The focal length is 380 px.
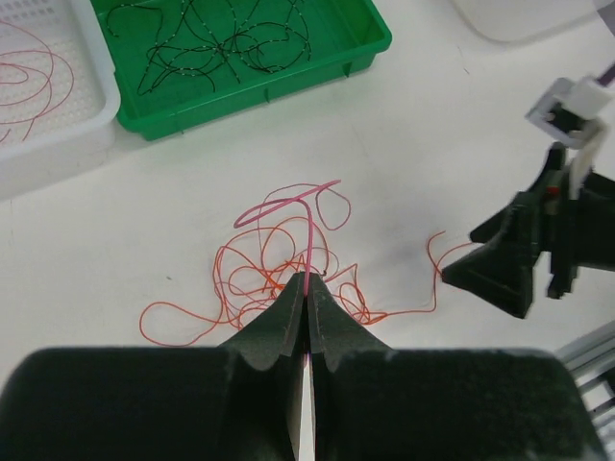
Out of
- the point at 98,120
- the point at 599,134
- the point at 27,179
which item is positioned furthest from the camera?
the point at 27,179

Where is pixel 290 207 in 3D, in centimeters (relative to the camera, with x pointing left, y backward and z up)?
(1.2, -50.0, 4.2)

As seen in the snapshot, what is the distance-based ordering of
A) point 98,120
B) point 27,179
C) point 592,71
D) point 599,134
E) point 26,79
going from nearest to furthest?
point 599,134 < point 98,120 < point 27,179 < point 26,79 < point 592,71

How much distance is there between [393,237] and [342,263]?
78 millimetres

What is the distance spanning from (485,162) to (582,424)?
58.3cm

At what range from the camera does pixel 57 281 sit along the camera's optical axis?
0.454 meters

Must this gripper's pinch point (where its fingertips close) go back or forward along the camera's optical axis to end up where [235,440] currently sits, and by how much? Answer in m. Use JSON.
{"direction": "back", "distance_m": 0.114}

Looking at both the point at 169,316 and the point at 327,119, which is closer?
the point at 169,316

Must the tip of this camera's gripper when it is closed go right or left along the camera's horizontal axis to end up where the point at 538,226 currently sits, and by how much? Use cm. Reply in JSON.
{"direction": "right", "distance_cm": 16.6}

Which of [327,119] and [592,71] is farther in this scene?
[592,71]

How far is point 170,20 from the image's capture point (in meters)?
0.556

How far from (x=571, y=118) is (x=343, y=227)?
0.299 meters

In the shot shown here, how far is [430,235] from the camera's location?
0.502 meters

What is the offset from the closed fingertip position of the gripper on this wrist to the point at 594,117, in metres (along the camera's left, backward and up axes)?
(-0.179, -0.070, 0.090)

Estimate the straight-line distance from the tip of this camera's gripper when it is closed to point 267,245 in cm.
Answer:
33.7

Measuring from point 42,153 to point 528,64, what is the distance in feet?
2.296

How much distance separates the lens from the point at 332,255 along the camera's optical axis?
0.486 meters

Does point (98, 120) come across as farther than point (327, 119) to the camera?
No

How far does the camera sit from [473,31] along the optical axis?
603mm

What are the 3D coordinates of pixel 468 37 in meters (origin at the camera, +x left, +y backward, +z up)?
(-0.277, -0.601, 0.329)

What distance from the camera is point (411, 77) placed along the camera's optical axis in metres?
0.571

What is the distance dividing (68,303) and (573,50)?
0.848 meters

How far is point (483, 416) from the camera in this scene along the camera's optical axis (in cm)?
2.9

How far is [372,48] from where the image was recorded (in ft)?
1.660

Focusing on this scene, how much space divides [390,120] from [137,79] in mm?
363

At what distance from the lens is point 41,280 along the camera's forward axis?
1.487 ft

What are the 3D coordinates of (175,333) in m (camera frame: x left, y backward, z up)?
(0.146, -0.448, -0.112)
